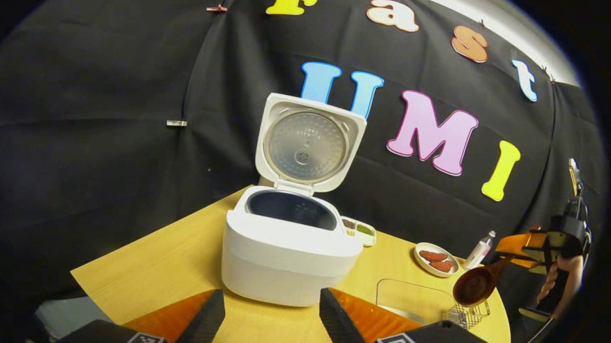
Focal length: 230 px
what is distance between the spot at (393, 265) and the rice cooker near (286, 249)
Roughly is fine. ~47 centimeters
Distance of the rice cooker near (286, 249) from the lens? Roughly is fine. I'd say 29 centimeters.
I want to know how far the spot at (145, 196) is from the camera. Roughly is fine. I'd estimate 80 centimeters.
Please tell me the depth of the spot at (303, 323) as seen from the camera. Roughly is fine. I'd say 32 centimeters.
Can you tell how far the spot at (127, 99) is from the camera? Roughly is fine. Close to 59 centimeters.
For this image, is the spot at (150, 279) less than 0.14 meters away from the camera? nope
